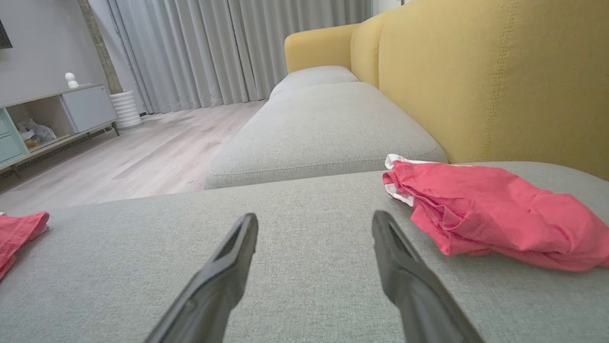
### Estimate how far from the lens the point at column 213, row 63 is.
3.54 metres

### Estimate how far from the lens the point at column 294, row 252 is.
0.27 metres

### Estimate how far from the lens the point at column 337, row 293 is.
0.22 metres

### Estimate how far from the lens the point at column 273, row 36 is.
3.40 metres

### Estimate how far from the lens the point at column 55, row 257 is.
0.32 metres

